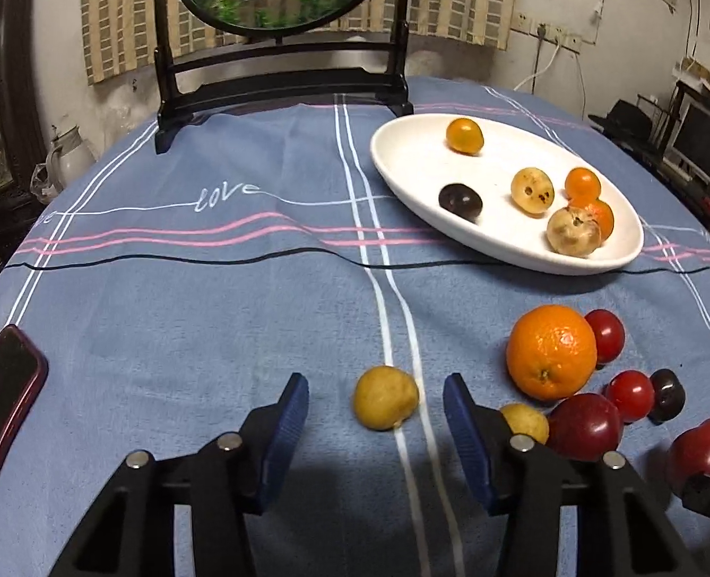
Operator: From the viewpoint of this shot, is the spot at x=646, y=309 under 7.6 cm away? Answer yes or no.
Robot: no
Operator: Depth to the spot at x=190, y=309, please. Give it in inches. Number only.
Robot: 6.8
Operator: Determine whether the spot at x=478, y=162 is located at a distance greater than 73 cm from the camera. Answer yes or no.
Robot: no
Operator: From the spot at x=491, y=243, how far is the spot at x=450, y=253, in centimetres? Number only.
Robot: 3.9
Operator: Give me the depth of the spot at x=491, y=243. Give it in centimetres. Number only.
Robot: 17.0
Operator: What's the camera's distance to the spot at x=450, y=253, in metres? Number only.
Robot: 0.206
